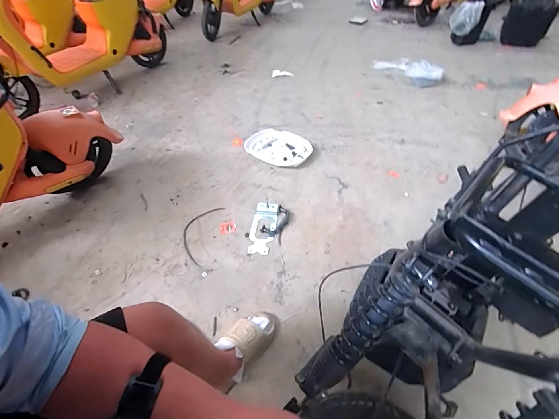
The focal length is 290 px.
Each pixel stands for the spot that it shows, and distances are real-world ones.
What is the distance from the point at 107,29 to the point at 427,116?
7.047 ft

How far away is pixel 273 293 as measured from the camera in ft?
3.31

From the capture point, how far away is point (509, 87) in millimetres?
1935

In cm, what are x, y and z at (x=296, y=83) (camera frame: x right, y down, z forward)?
(13.4, -97.2, 223.4)

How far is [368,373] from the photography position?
0.83 metres

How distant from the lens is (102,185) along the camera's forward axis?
1.42 meters

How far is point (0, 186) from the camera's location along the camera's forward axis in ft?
3.04

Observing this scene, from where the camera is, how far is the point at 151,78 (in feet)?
7.26

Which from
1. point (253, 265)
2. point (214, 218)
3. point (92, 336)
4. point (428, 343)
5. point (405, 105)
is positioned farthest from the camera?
point (405, 105)

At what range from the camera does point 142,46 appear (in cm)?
222.6

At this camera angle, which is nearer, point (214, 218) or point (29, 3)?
point (214, 218)

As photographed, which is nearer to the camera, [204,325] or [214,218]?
[204,325]

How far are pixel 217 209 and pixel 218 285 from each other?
15.13 inches

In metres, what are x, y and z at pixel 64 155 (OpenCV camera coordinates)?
(-0.855, -0.216, 1.152)

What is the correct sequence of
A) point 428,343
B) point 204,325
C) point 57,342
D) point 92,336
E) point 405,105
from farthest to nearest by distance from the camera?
point 405,105, point 204,325, point 428,343, point 92,336, point 57,342

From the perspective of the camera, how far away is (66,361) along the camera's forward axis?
317mm

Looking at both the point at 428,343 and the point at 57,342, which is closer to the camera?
the point at 57,342

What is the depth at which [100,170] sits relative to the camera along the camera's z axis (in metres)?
1.43

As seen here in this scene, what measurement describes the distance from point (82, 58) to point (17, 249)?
1489mm

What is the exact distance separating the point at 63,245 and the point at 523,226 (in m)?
1.45

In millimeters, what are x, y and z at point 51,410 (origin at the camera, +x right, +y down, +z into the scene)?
(-247, 218, 314)

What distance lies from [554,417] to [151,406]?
431 mm

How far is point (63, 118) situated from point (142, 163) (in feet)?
1.41
